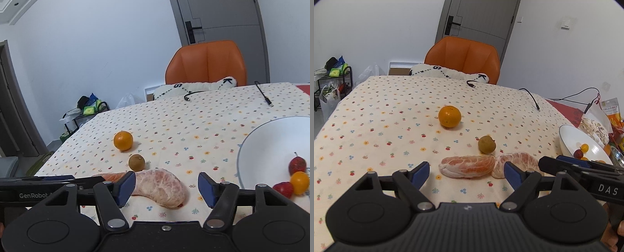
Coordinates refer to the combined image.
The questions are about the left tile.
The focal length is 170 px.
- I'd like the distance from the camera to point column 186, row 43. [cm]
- 150.1 cm.
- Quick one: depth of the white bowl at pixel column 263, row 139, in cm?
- 19.0 cm.
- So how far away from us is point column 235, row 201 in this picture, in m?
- 0.067 m.
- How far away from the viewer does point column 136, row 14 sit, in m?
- 1.451 m.
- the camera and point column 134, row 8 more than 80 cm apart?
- Yep.
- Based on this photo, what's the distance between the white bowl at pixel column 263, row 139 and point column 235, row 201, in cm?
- 16.3 cm.
